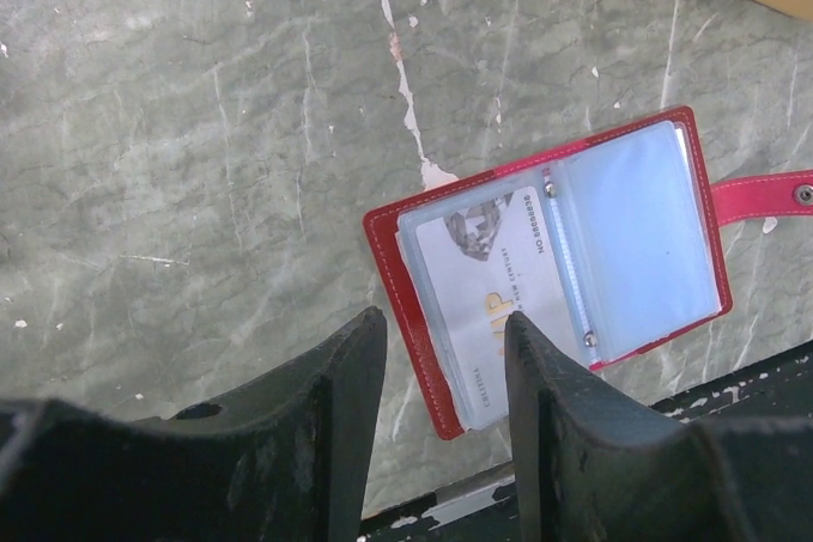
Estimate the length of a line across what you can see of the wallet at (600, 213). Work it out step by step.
Real size ≈ 10.2 cm
Edge pixels: (572, 141), (652, 348)
Size in the image = √((652 - 572)² + (348 - 141)²) = 222 px
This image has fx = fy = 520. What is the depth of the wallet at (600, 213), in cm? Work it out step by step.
Depth = focal length × real size / size in the image = 520 × 10.2 / 222 = 23.9 cm
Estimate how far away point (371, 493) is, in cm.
22.1
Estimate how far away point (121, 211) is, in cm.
17.9
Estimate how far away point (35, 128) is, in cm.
16.8
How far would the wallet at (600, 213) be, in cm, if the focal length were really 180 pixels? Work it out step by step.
Depth = focal length × real size / size in the image = 180 × 10.2 / 222 = 8.3 cm
